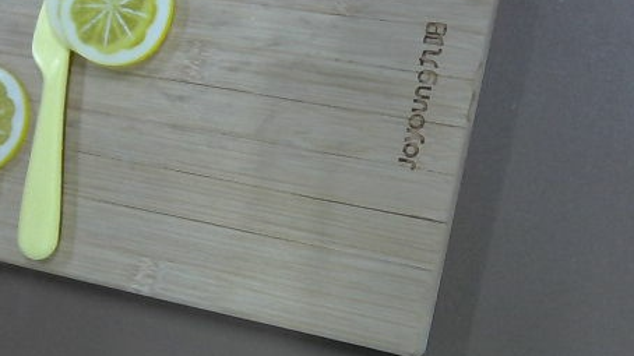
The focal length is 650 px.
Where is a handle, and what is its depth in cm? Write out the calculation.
Position in the image: (42, 198)
Opposite edges: (37, 259), (46, 73)
Size in pixels = sqrt((46 - 37)^2 + (259 - 73)^2) = 186 px
Actual size ≈ 9.6 cm
Distance from the camera = focal length * actual size / size in pixels = 650 * 9.6 / 186 = 33.5 cm
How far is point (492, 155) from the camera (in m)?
0.309
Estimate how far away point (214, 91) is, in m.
0.322
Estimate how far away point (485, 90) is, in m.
0.311
